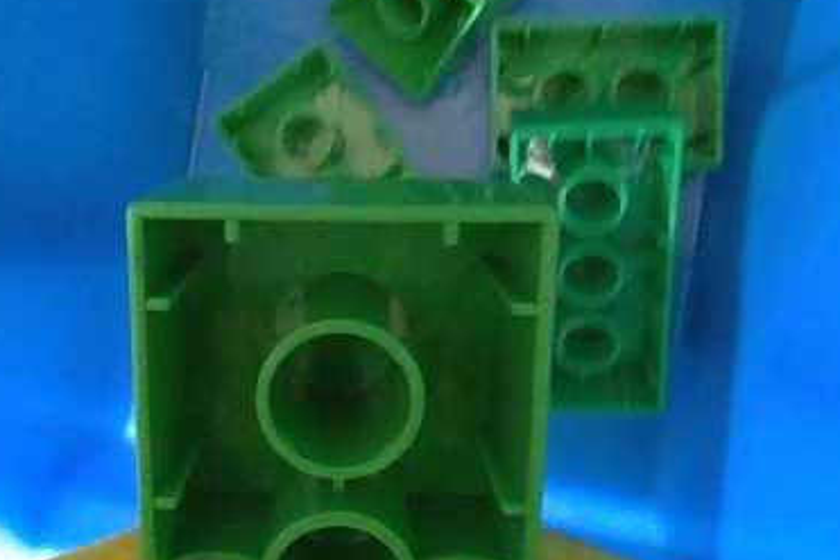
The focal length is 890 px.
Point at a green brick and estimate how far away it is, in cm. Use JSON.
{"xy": [404, 506], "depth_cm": 8.2}
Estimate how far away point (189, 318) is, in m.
0.08
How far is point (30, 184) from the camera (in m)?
0.16
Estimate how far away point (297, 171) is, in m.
0.20
